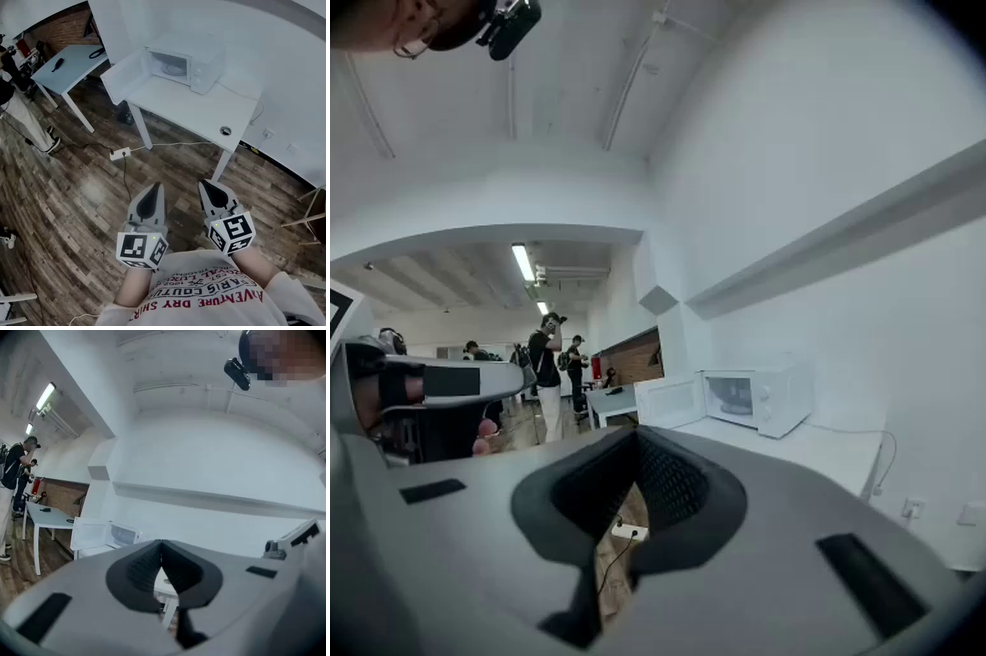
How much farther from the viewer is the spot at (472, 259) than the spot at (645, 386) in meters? The spot at (472, 259) sits 1.78 m further back.
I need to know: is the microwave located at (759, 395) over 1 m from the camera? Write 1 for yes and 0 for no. 0
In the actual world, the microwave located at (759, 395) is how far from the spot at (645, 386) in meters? Roughly 0.47 m.
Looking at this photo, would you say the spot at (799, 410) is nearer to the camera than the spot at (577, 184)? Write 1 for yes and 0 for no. 1
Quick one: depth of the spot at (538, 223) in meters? About 1.14 m from the camera.
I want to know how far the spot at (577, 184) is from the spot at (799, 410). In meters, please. Straight line: 2.08 m.
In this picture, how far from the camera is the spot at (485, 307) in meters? It's about 4.50 m away.
